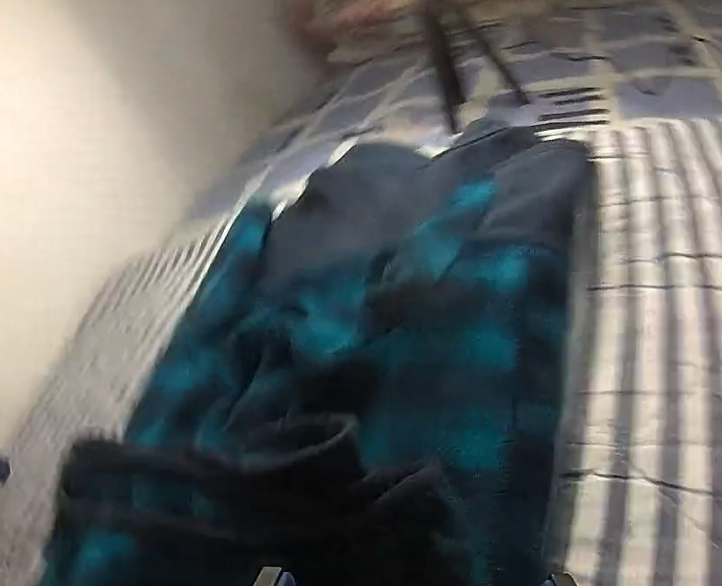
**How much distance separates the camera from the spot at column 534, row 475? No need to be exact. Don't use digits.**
One hundred ninety-nine millimetres.

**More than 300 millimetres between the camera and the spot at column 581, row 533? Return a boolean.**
False

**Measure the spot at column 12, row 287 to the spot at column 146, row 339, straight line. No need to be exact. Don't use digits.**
Two hundred forty-one millimetres.

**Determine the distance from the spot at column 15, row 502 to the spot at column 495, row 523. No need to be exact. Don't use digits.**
Four hundred seventy-six millimetres.

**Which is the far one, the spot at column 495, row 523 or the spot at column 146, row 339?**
The spot at column 146, row 339.

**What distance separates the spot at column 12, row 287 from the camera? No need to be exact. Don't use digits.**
Five hundred seventy-five millimetres.

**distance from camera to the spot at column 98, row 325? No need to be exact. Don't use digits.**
Six hundred two millimetres.

